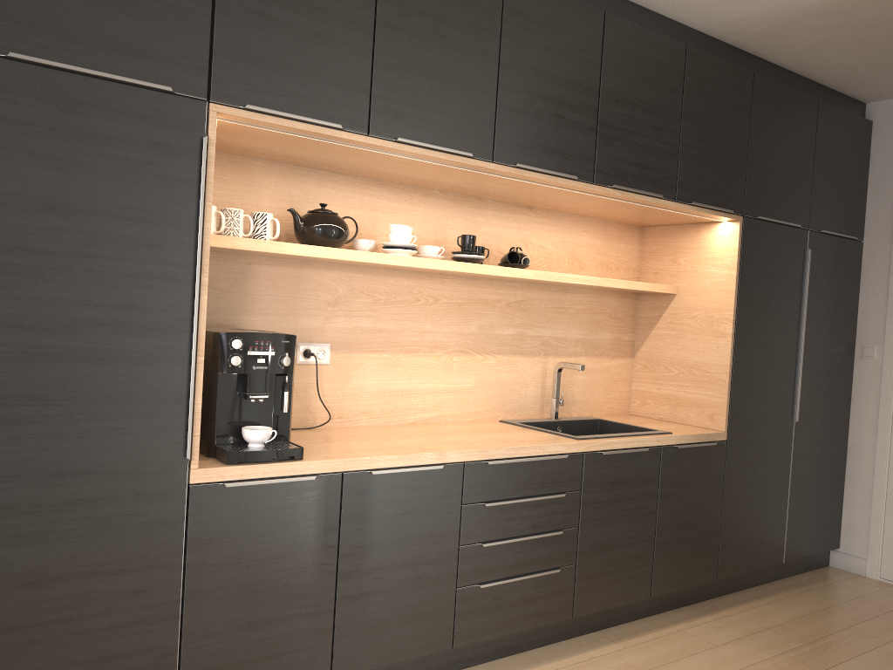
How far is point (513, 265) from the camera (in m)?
3.490
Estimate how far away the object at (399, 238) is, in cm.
308.7
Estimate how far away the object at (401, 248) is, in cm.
308.7
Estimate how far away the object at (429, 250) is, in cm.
329.9
